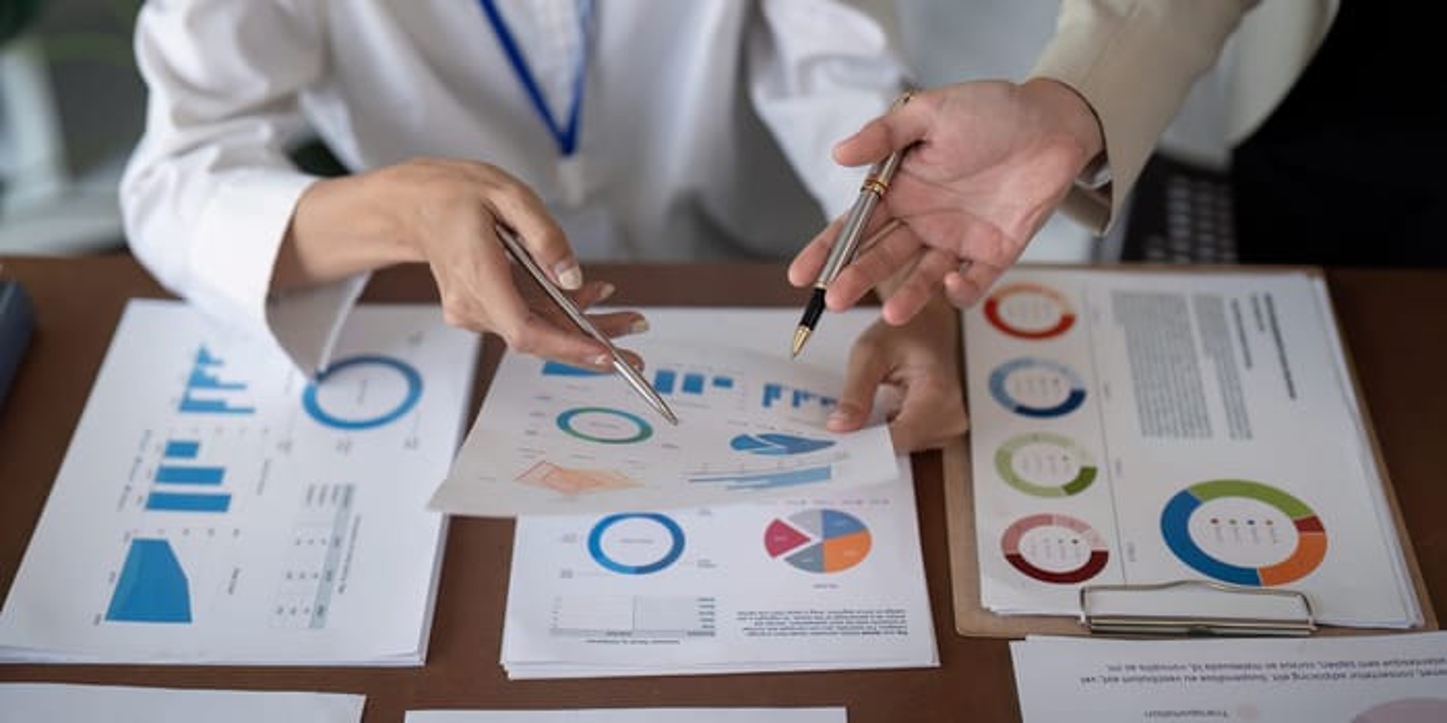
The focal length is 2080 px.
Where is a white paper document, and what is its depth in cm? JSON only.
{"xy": [648, 453], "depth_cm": 99.3}
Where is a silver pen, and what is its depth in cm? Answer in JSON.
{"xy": [850, 238], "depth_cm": 102.2}
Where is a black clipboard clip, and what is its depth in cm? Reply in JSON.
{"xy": [1195, 610], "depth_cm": 97.9}
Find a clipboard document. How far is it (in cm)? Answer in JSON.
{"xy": [1175, 445], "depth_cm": 105.8}
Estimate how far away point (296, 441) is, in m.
1.07
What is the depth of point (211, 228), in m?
1.10
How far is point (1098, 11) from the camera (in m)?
1.12
